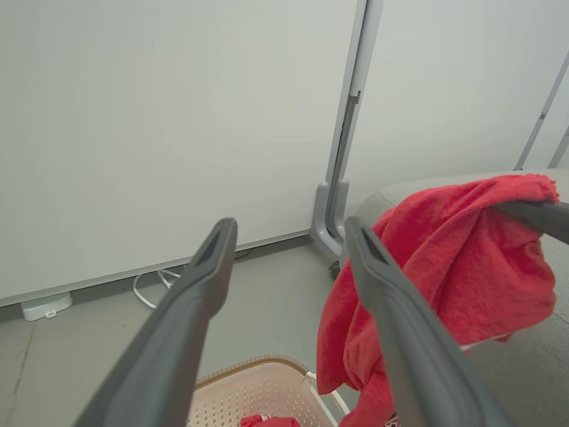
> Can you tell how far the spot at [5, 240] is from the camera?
54.0 cm.
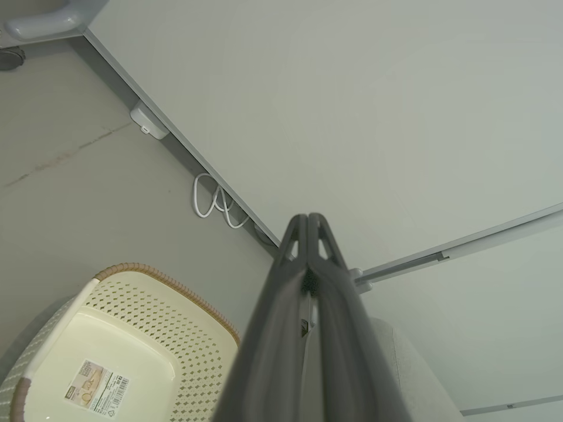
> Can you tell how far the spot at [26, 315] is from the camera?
42.9 cm.
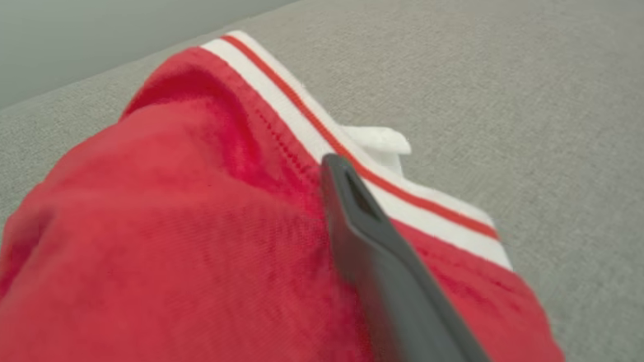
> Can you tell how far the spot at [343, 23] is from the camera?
39.6 cm.
